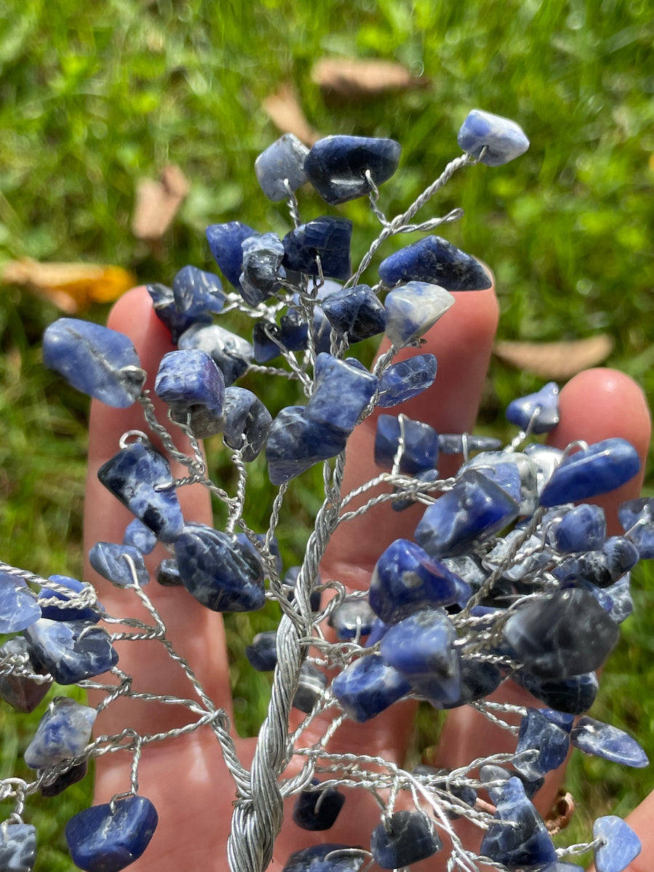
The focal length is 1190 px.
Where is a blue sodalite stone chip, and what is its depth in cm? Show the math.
Pixel: (562, 634)
Edges: (504, 636), (618, 631)
Apparent size = √((618 - 504)² + (636 - 631)²) = 114 px
Actual size ≈ 1.2 cm
Depth = focal length · actual size / apparent size = 1190 · 1.2 / 114 = 12.5 cm
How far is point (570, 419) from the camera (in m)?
0.171
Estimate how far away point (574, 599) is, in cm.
12.5
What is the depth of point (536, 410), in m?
0.163
